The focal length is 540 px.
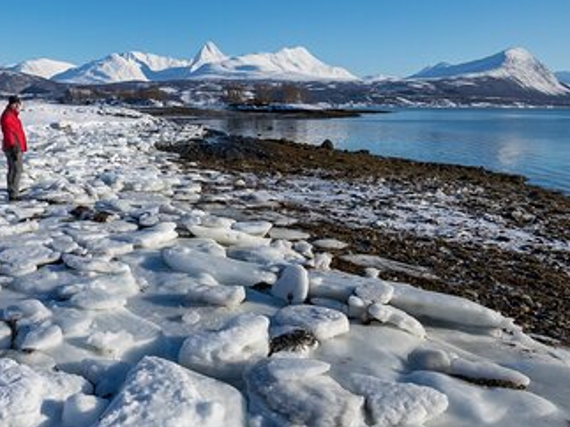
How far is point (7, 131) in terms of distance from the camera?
827cm

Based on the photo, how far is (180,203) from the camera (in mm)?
9988

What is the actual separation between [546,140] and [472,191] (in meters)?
28.7

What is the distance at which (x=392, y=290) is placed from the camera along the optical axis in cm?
531

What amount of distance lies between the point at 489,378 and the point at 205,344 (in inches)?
79.6

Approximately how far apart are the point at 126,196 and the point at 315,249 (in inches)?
159

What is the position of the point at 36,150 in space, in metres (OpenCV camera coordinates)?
(-7.79, -1.97, 15.83)

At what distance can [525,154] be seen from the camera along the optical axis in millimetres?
30655

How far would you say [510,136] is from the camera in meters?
44.3

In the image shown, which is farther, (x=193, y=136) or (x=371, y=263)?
(x=193, y=136)

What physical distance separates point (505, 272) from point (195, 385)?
5550 millimetres

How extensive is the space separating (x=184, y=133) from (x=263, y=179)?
14.3 metres

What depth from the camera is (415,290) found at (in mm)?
5548

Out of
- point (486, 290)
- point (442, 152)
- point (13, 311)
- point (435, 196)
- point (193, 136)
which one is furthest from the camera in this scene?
point (442, 152)

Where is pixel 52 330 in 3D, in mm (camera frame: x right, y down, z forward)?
(-1759, 892, 3826)

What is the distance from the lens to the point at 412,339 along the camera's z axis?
4.72 m

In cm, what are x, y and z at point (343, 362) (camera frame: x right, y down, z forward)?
(40, 111, 417)

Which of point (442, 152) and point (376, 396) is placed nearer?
point (376, 396)

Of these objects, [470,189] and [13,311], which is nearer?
[13,311]

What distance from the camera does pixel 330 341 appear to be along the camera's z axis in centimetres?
444

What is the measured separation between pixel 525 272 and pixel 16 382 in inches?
265

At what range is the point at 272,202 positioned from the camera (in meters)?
11.4

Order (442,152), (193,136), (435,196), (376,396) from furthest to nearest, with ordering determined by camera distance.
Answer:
(442,152)
(193,136)
(435,196)
(376,396)
